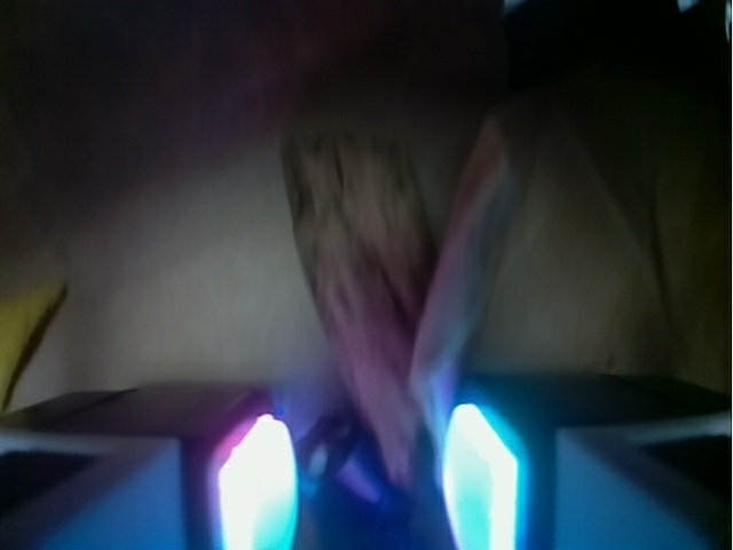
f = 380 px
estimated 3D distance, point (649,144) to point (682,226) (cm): 2.0
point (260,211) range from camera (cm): 7.7
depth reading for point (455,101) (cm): 7.9
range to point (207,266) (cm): 7.6
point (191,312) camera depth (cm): 7.5
